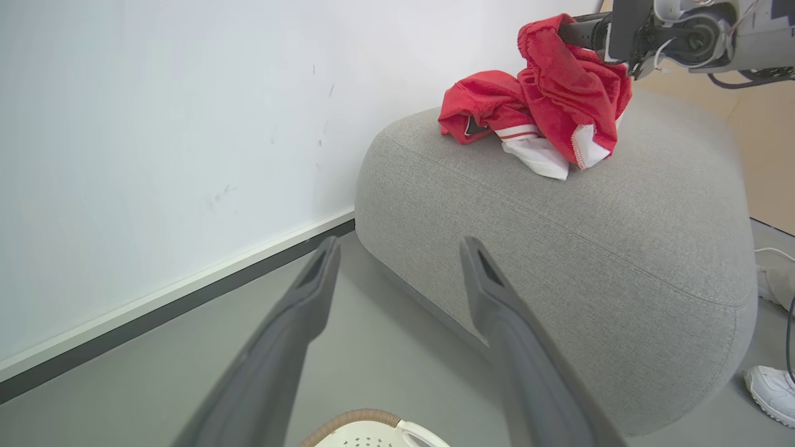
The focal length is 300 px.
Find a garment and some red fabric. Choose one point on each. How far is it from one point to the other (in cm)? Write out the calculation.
Garment: at (484, 107), depth: about 35.7 cm
Red fabric: at (575, 87), depth: about 31.2 cm
Difference across the image: about 8.5 cm
Depth difference = 35.7 - 31.2 = 4.5 cm
Total distance = sqrt(difference across the image^2 + depth difference^2) = sqrt(8.5^2 + 4.5^2) = 9.6 cm
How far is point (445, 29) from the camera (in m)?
0.643
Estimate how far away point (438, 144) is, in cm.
42.8
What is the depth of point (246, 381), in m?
0.062
